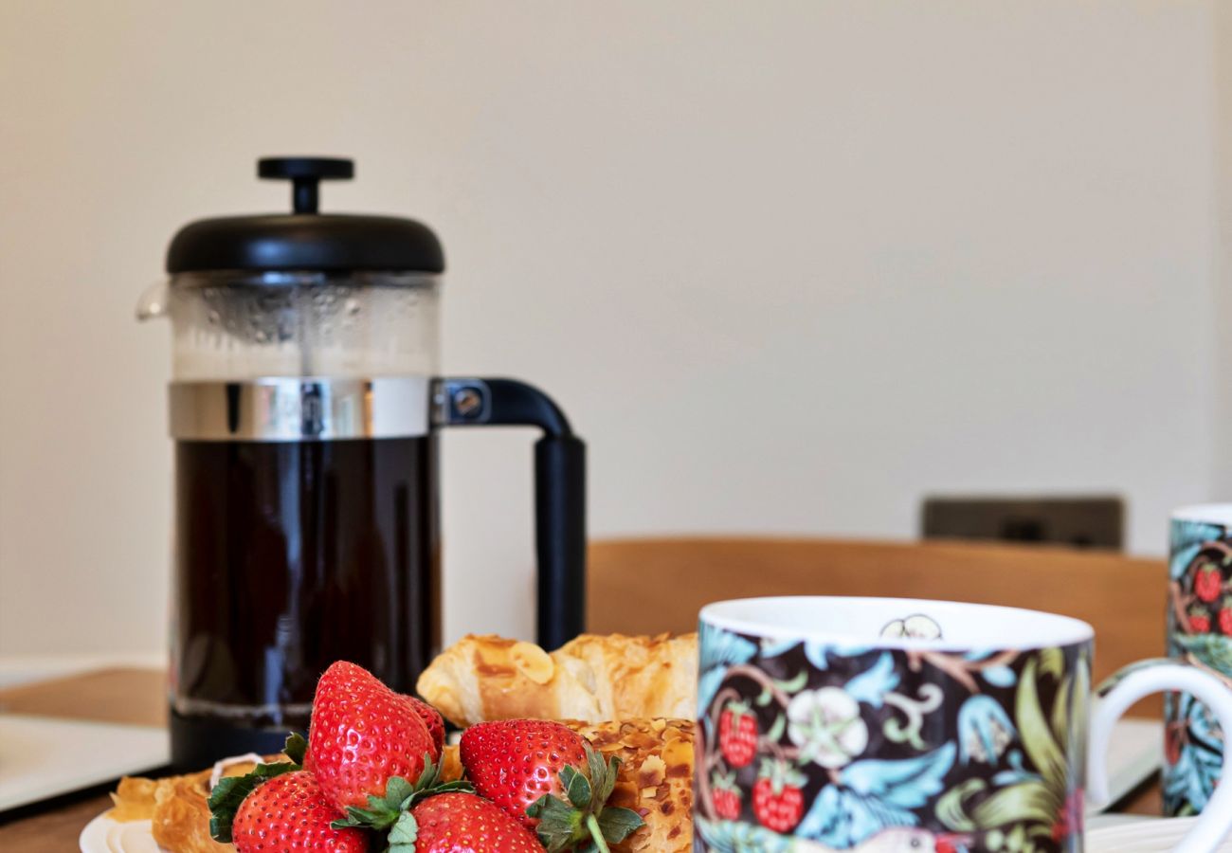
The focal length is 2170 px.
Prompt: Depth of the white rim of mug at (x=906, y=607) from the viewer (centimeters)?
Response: 55.0 cm

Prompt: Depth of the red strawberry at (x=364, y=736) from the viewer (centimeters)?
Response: 56.7 cm

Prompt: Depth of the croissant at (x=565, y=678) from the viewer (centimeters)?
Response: 65.7 cm

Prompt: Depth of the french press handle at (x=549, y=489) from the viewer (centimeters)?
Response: 81.9 cm

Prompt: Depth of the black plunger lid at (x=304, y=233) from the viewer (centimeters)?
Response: 78.6 cm

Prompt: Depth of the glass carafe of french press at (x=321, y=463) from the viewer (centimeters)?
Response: 79.2 cm

